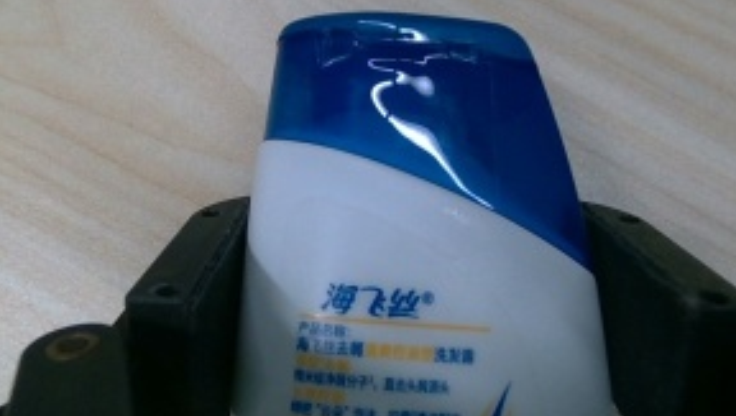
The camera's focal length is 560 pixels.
Operator: Estimate the real-world distance between the spot at pixel x=100, y=105 and the spot at pixel x=420, y=88. Measure in centimeters. Just the number.
Robot: 7.6
Operator: Tell me how far into the scene the spot at pixel x=213, y=111 sits, measured from the camera. Measure in centimeters. Just the number.
Robot: 11.5
Operator: What is the distance between the camera and the spot at pixel x=251, y=37? Measure in centimeters. Just the number.
Robot: 11.7
Operator: What's the distance from my viewpoint to the spot at pixel x=26, y=111? Measure in centimeters. Just the number.
Robot: 11.5
